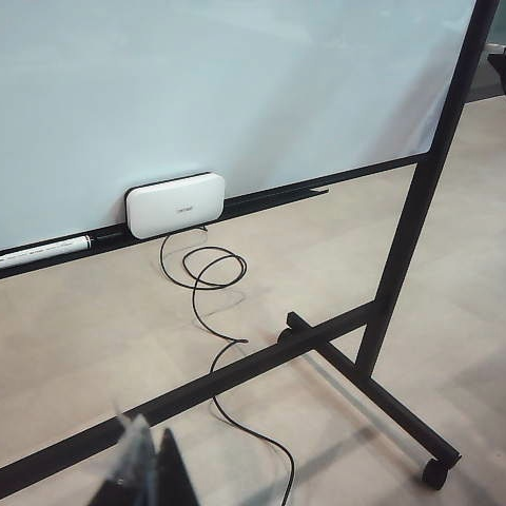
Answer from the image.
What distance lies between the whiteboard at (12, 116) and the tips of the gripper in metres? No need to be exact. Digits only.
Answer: 0.43
